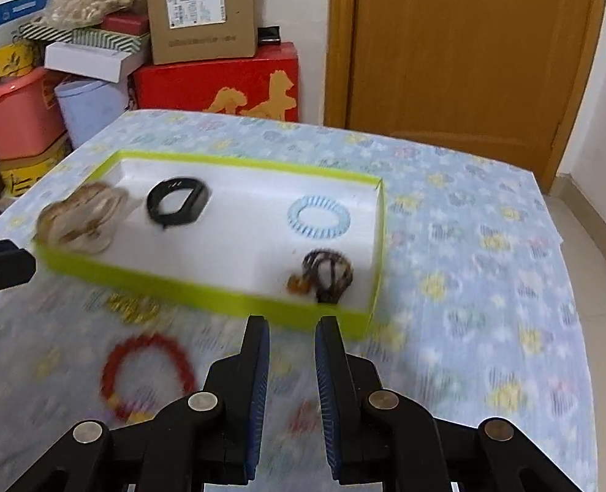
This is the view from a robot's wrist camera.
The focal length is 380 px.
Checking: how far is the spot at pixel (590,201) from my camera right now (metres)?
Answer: Roughly 1.094 metres.
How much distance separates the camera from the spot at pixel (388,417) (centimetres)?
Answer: The camera is 7.1 centimetres from the spot at pixel (388,417).
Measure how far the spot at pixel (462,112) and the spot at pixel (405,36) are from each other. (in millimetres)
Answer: 312 millimetres or so.
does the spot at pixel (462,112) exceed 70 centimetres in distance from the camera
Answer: Yes.
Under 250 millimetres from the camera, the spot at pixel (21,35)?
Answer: No.
